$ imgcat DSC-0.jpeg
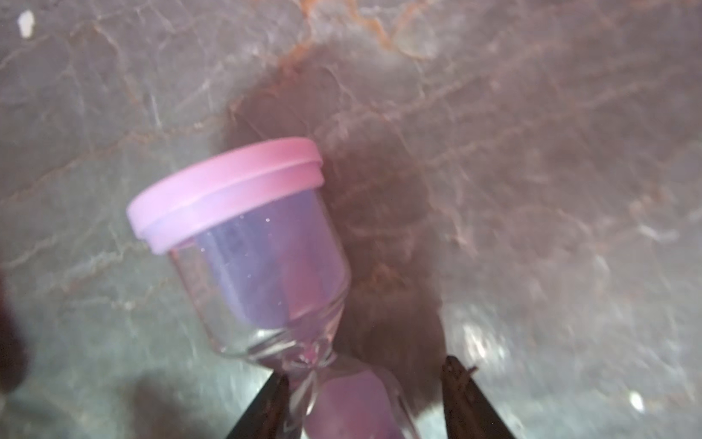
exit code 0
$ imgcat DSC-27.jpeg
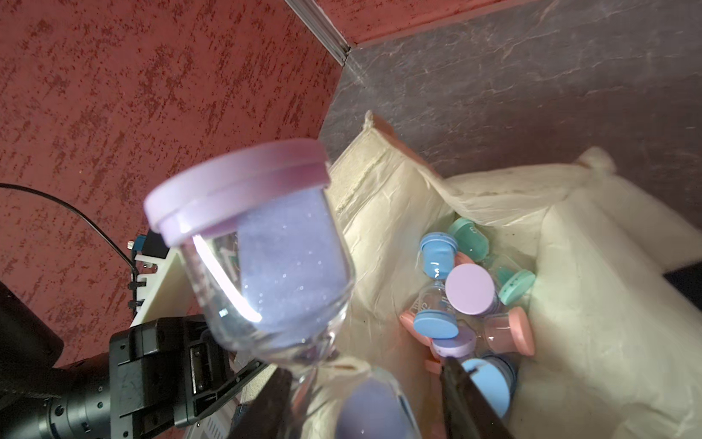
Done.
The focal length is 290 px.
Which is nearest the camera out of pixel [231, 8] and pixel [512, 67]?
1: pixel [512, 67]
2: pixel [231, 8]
1
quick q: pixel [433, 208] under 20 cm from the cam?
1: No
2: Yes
1
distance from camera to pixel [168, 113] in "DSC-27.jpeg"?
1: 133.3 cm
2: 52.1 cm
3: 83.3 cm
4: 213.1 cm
2
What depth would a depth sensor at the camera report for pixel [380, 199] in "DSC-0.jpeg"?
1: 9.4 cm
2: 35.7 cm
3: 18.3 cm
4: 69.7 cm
1
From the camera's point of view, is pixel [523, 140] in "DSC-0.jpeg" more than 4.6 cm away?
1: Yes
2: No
1
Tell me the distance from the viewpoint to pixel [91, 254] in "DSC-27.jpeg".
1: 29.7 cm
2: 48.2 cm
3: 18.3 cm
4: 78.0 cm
2
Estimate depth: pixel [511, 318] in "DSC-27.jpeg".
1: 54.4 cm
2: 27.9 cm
2
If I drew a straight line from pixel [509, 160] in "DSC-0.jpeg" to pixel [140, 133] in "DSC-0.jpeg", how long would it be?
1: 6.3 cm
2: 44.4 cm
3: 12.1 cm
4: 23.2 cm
3
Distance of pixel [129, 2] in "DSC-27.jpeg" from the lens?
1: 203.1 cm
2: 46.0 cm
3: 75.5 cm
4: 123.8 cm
2
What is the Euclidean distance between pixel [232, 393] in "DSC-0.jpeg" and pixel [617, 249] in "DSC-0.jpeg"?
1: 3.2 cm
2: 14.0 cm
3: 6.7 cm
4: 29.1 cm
2
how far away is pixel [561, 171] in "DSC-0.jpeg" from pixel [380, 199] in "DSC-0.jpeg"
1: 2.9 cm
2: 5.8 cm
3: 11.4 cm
2
